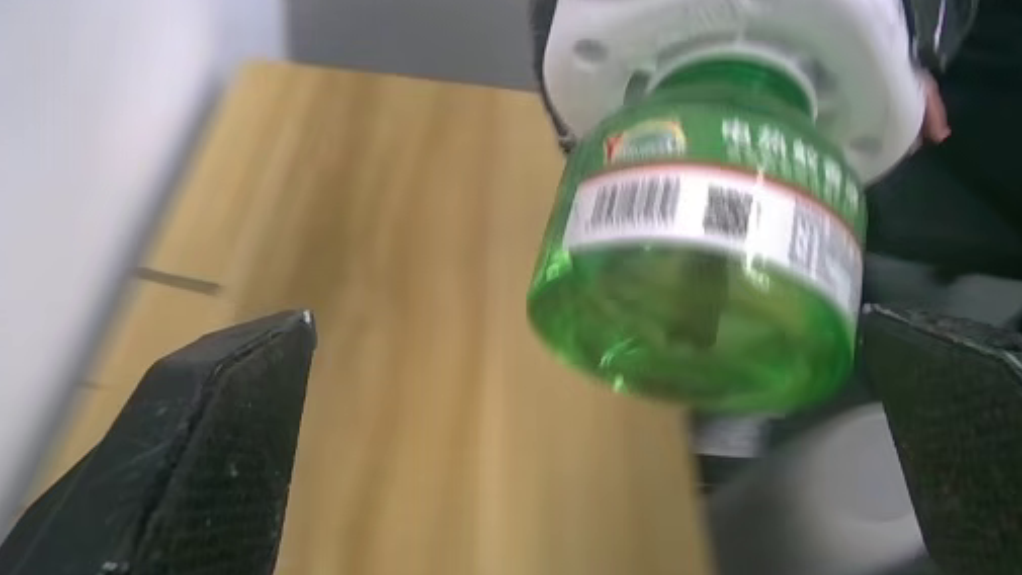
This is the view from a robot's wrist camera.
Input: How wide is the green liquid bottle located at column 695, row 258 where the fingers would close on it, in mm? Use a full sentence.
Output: The true width of the green liquid bottle located at column 695, row 258 is 38 millimetres.
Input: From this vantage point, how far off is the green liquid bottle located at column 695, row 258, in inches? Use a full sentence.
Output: From where the picture was taken, the green liquid bottle located at column 695, row 258 is about 3.5 inches away.
